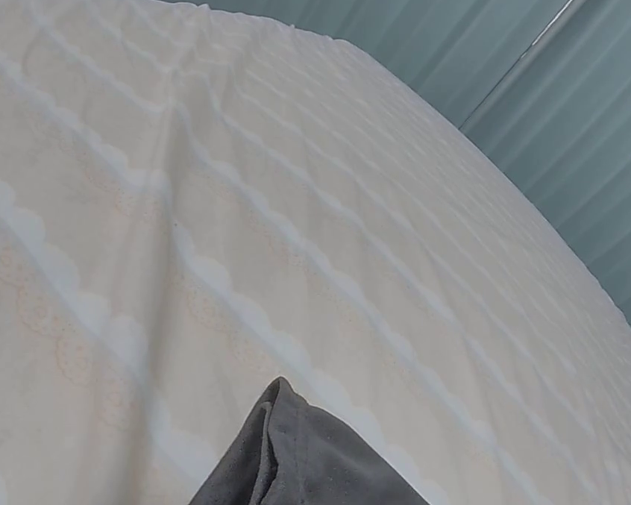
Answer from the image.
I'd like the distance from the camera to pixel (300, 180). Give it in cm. approx. 32.6 cm
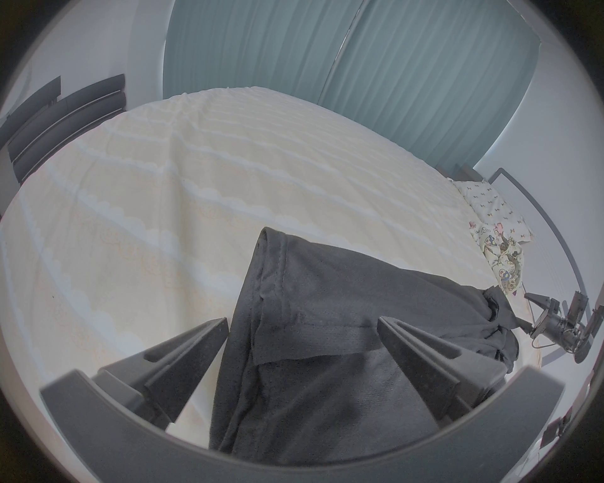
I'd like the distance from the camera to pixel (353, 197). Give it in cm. approx. 23.3 cm
